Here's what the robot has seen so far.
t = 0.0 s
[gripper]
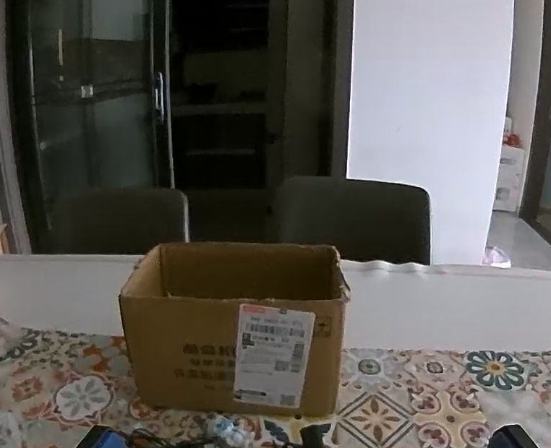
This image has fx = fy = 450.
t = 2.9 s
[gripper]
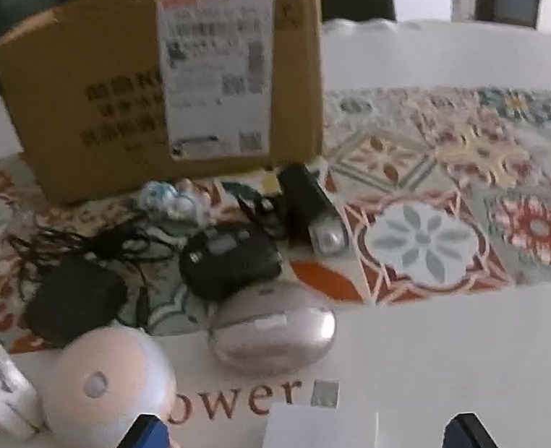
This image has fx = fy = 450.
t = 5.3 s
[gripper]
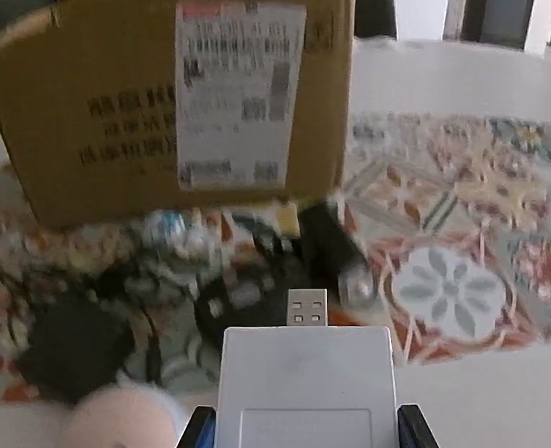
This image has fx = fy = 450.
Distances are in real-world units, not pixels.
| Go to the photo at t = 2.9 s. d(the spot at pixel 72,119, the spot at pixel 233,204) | 13.8 centimeters |
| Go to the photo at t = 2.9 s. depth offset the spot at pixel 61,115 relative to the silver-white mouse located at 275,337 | 9.6 centimeters |
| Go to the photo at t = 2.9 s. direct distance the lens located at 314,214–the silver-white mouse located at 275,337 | 8.8 centimeters |
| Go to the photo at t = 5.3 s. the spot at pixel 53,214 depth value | 29.9 centimeters |
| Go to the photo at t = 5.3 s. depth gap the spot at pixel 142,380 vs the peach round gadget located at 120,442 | 6.0 centimeters |
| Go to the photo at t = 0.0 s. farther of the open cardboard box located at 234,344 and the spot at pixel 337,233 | the spot at pixel 337,233 |
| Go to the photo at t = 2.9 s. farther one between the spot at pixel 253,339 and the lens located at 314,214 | the lens located at 314,214 |
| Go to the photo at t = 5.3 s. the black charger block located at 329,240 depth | 25.4 centimeters |
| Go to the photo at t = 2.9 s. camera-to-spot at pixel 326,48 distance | 58.9 centimeters |
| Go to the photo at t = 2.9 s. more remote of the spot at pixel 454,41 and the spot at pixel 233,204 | the spot at pixel 454,41 |
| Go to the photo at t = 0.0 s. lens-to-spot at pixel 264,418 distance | 47.5 centimeters |
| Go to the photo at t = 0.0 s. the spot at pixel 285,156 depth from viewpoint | 189.0 centimeters |
